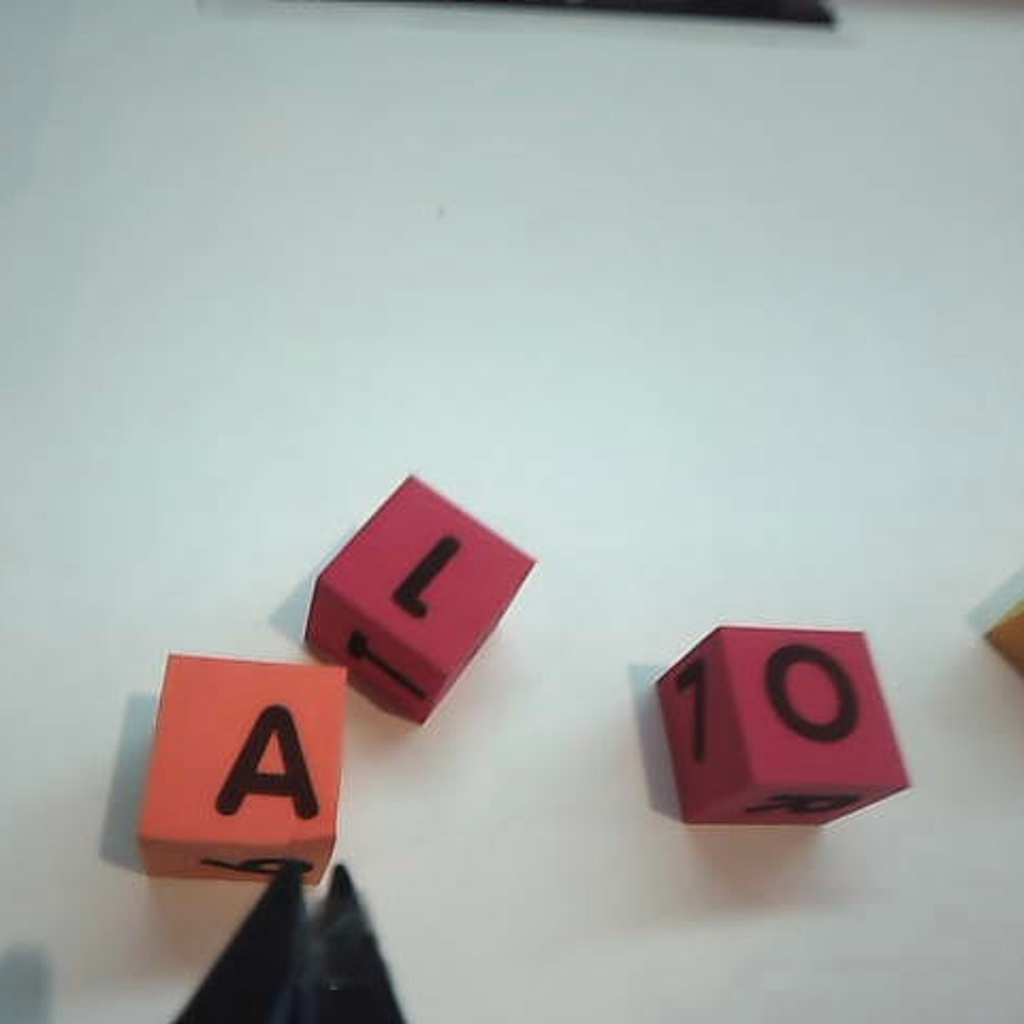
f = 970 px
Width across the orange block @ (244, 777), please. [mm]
50 mm
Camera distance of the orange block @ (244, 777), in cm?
26.0 cm
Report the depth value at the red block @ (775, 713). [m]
0.295 m
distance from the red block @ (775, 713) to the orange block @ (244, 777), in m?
0.160 m
